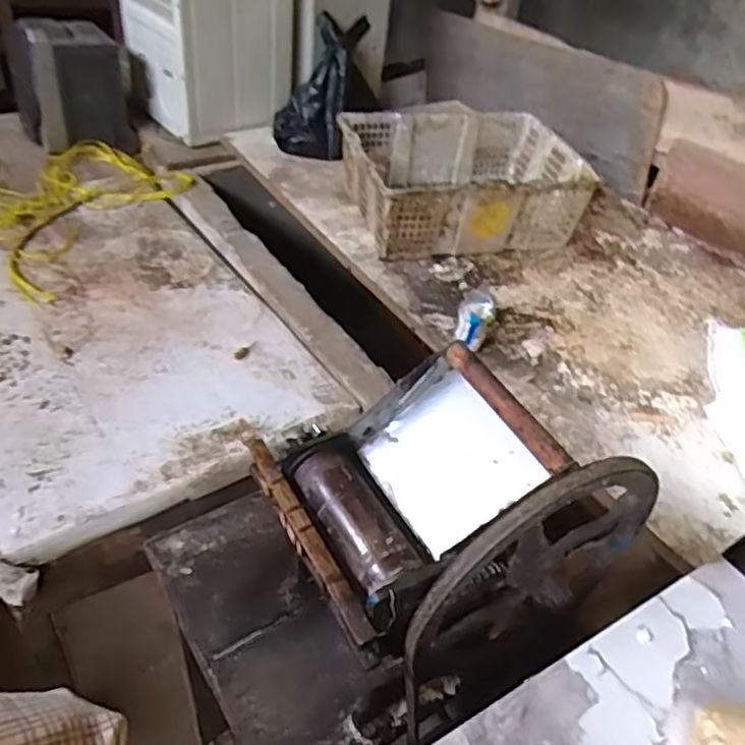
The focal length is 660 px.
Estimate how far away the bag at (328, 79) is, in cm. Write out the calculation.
Edges: (366, 16), (304, 157)
Physical size ~ 36.7 cm
Size in the image = sqrt((366 - 304)**2 + (157 - 16)**2) = 154 px
Depth = focal length * physical size / size in the image = 660 * 36.7 / 154 = 157.3 cm
